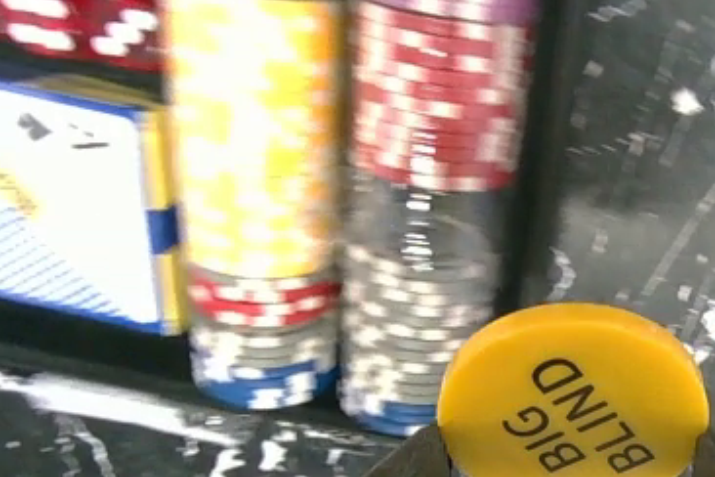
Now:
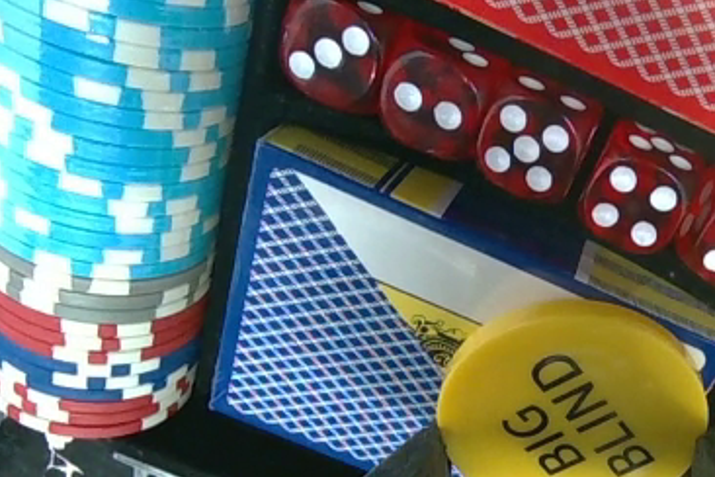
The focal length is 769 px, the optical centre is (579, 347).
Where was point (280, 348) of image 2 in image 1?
out of view
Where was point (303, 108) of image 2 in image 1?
out of view
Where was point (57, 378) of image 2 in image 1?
out of view
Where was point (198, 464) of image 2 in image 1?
out of view
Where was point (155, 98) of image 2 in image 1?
out of view
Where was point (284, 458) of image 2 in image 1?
out of view
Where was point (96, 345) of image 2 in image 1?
out of view
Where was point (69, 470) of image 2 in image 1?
out of view
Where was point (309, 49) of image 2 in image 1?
out of view
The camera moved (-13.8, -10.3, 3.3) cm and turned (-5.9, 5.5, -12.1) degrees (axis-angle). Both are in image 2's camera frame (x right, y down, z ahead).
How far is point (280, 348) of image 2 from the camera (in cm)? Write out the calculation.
Same point in image 1: out of view, so can't triangulate
Estimated depth ≈ 15.1 cm
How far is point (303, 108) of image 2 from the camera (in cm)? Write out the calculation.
Same point in image 1: out of view, so can't triangulate
Estimated depth ≈ 13.2 cm
